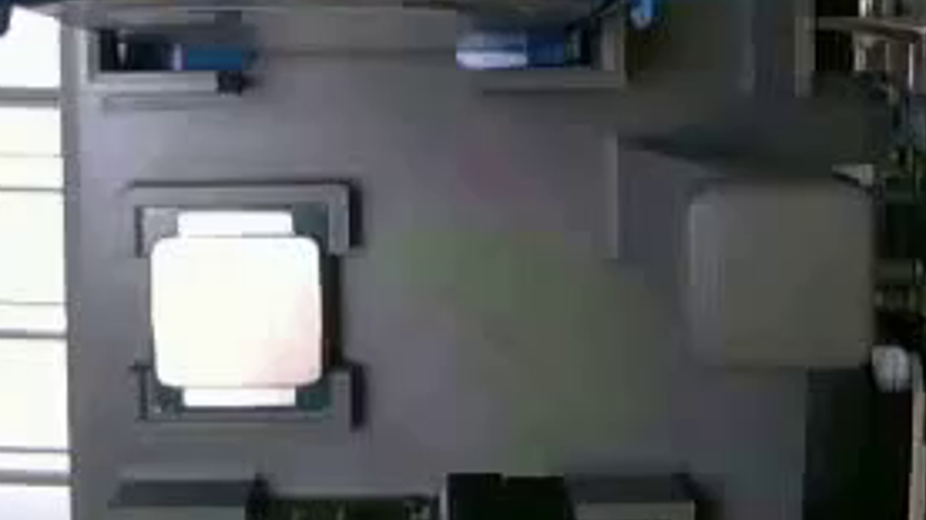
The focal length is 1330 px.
Hey, how wide's the square silver processor at 236,300?
Options: 4.3 centimetres | 23.1 centimetres | 13.1 centimetres | 7.5 centimetres
4.3 centimetres
